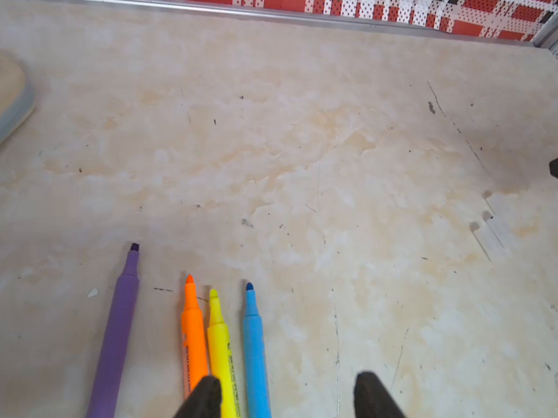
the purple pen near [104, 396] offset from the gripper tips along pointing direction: 2.5 in
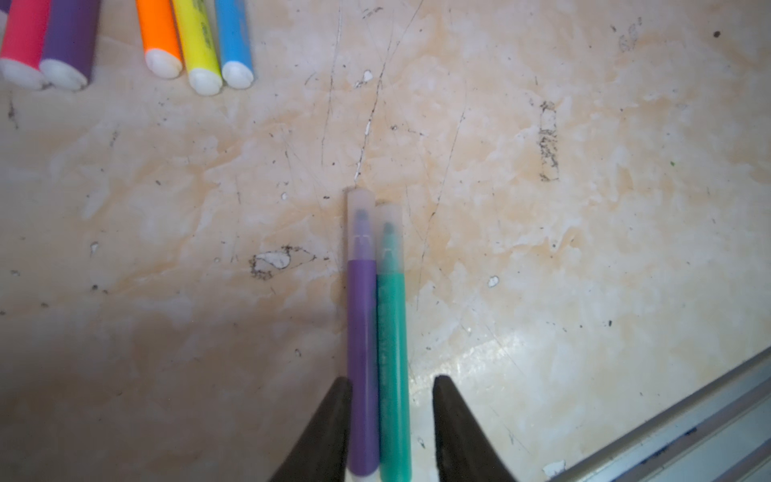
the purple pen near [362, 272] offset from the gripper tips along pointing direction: 2.2 in
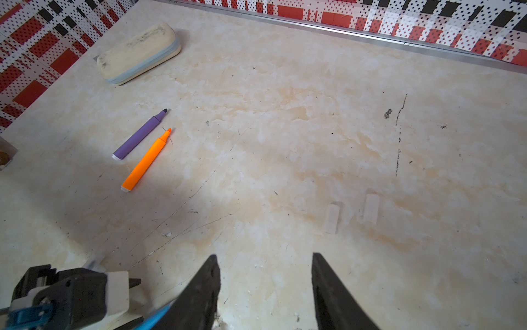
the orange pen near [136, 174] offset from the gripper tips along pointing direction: 8.0 in
